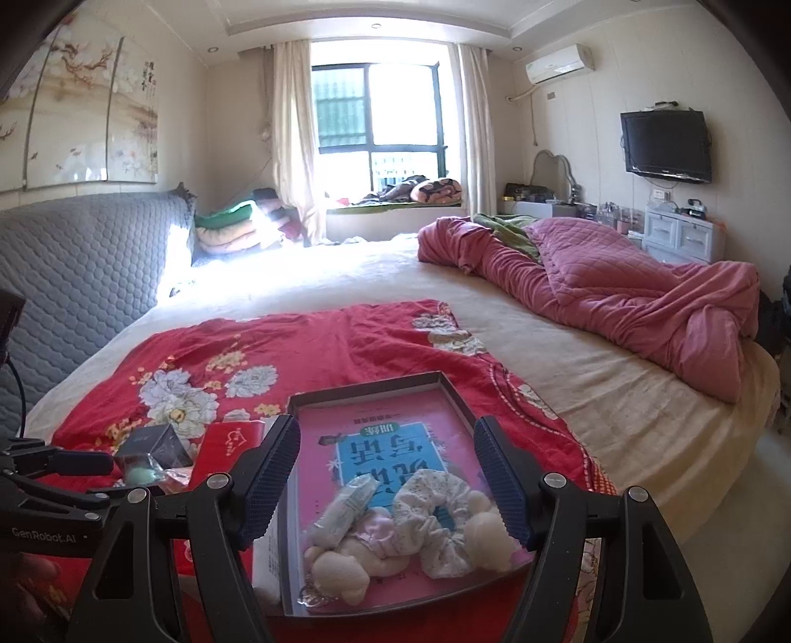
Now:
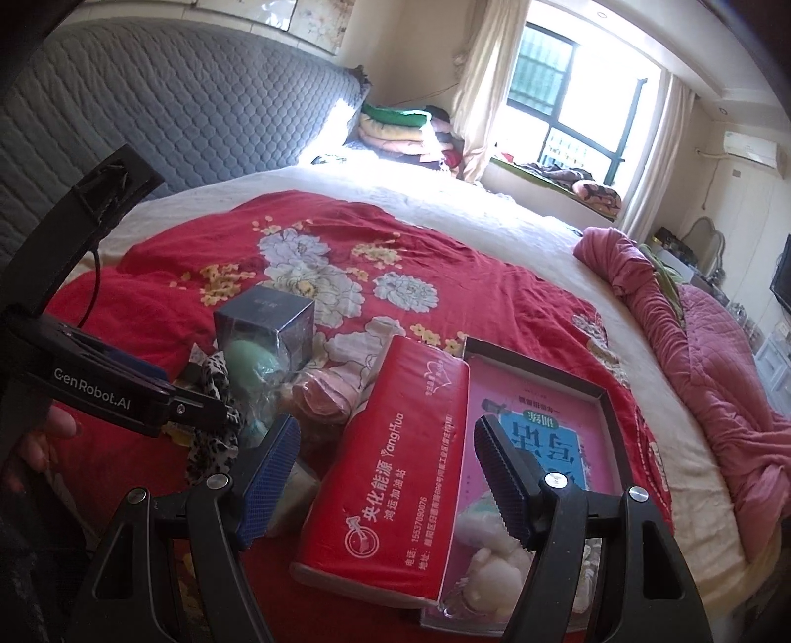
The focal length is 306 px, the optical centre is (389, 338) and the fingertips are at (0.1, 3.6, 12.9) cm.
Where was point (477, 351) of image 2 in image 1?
[304, 403]
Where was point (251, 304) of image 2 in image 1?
[132, 443]
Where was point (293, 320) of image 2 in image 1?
[158, 442]
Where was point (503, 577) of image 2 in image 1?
[333, 565]
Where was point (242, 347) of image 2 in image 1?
[132, 473]
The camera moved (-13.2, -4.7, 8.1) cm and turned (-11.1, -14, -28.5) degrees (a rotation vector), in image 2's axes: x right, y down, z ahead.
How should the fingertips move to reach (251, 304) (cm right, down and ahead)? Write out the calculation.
Match in image 1: (132, 443)
Lens distortion: too large to triangulate
Estimated depth ≈ 26.7 cm
Right of the camera ≈ -13.1 cm
Down from the camera ≈ -3.3 cm
From the fingertips = (right, down, depth) - fingertips = (-13.1, -3.3, 26.7) - (0.1, 3.6, 12.9) = (-13.2, -6.9, 13.8) cm
Would closing now pinch that exact spot? no
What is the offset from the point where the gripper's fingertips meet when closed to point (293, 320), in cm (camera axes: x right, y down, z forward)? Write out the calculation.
Match in image 1: (158, 442)
Lens distortion: too large to triangulate
Estimated depth ≈ 26.2 cm
Right of the camera ≈ -8.5 cm
Down from the camera ≈ -1.7 cm
From the fingertips = (right, down, depth) - fingertips = (-8.5, -1.7, 26.2) - (0.1, 3.6, 12.9) = (-8.6, -5.3, 13.3) cm
Would closing now pinch that exact spot? no
